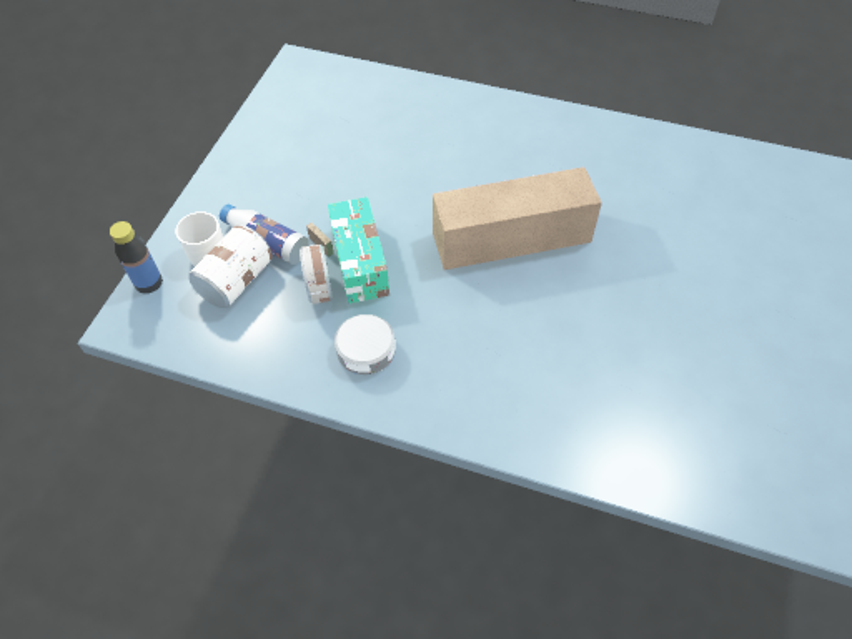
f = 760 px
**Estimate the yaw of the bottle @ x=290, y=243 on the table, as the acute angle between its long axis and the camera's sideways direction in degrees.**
32°.

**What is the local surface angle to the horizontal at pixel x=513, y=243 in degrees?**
90°.

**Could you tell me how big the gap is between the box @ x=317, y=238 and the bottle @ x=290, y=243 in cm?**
1.2 centimeters.

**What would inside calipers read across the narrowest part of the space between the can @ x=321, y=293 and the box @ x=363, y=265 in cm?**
1.9 centimeters.

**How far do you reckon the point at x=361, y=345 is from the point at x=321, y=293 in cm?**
10.0 centimeters.

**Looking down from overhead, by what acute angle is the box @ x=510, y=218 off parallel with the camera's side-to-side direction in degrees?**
13°.

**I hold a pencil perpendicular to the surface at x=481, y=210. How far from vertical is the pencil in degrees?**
0°.

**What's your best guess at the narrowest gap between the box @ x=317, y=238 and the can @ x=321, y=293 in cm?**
2.2 centimeters.

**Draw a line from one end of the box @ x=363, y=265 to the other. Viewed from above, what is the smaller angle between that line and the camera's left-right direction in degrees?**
76°.

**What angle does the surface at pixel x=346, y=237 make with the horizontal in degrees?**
0°.

